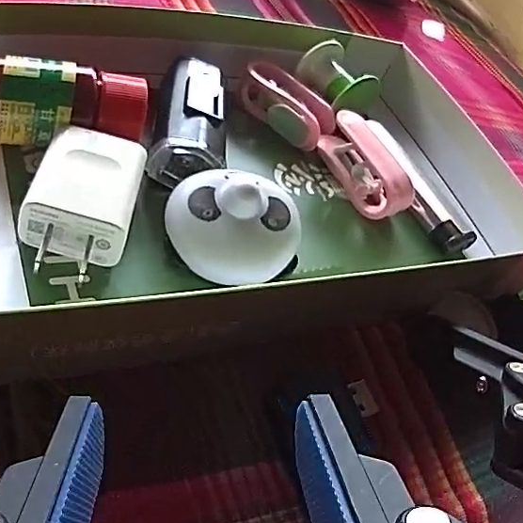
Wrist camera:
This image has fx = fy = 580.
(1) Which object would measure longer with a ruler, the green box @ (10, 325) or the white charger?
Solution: green box
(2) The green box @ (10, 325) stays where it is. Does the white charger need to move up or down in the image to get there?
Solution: down
